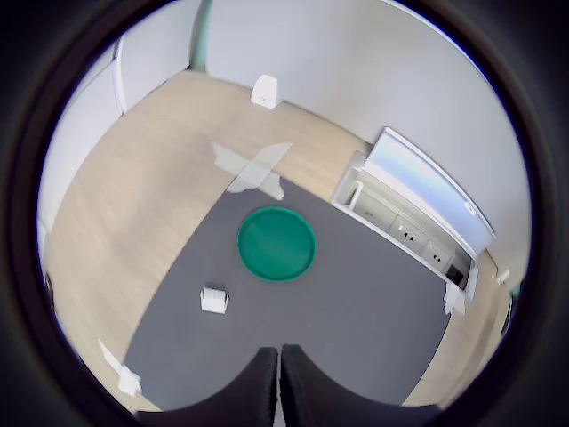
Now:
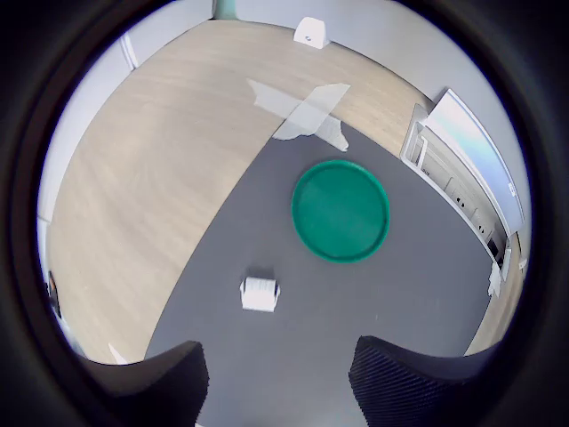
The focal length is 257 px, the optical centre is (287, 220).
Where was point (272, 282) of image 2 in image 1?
[223, 292]
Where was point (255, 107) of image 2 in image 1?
[215, 165]
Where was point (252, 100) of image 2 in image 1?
[213, 160]
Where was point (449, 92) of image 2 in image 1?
[386, 130]
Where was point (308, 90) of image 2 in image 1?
[256, 150]
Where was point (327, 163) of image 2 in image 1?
[266, 209]
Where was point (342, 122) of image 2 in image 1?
[281, 177]
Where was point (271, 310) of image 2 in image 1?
[223, 312]
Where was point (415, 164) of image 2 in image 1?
[347, 206]
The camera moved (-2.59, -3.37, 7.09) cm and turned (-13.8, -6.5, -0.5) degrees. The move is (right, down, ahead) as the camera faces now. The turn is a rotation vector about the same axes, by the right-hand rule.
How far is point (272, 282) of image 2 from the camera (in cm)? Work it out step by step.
Match in image 1: (223, 292)
Lens distortion: too large to triangulate
Depth by eye ≈ 18.7 cm
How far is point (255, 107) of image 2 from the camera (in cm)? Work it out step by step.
Match in image 1: (215, 165)
Lens distortion: too large to triangulate
Depth by eye ≈ 22.6 cm
